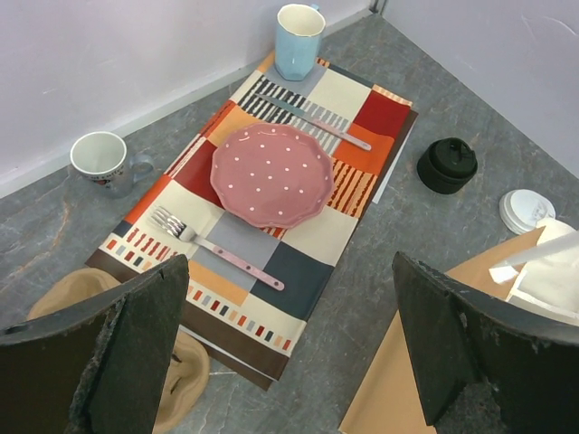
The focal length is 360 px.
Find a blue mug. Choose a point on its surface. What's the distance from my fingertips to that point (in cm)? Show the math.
Where the fingertips would meet: pixel (290, 262), depth: about 14.9 cm
Blue mug: pixel (298, 42), depth: about 59.2 cm
Ahead = object depth - fingertip depth = 59.2 - 14.9 = 44.3 cm
Right of the fingertips: about 0.9 cm
Down from the fingertips: about -31.4 cm
Distance = sqrt(ahead^2 + right^2 + down^2) = sqrt(44.3^2 + 0.9^2 + (-31.4)^2) = 54.3 cm
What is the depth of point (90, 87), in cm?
51.5
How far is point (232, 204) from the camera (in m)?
0.541
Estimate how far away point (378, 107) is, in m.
0.682
